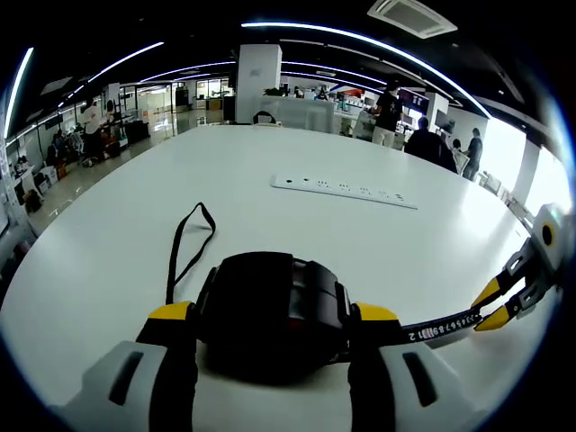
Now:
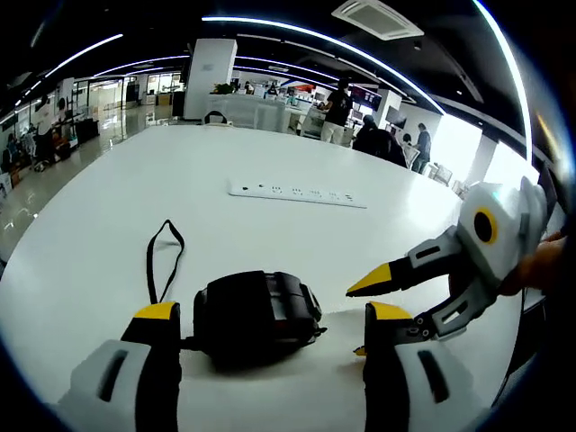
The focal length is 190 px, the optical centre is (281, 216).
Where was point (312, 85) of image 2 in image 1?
[361, 89]
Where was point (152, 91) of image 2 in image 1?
[202, 96]
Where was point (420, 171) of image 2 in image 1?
[471, 179]
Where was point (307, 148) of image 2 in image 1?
[357, 148]
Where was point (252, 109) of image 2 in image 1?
[303, 113]
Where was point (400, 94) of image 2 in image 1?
[446, 98]
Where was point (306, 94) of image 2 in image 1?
[356, 100]
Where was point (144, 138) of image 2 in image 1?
[191, 135]
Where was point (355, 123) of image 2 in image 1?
[405, 128]
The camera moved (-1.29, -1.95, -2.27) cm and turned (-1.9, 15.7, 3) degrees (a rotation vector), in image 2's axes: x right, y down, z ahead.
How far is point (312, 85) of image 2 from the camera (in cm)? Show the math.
Same point in image 1: (361, 89)
Lens distortion: too large to triangulate
Depth by eye ≈ 506.5 cm
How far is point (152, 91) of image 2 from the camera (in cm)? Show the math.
Same point in image 1: (202, 96)
Lens distortion: too large to triangulate
Depth by eye ≈ 373.7 cm
